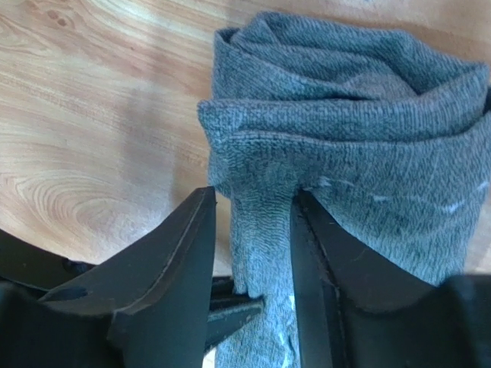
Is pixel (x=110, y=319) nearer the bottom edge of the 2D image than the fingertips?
Yes.
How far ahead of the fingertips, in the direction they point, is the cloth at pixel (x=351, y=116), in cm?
Roughly 1.1 cm ahead of the tips.
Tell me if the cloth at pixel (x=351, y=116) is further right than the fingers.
yes
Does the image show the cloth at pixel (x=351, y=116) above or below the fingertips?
The cloth at pixel (x=351, y=116) appears above the fingertips in the image.
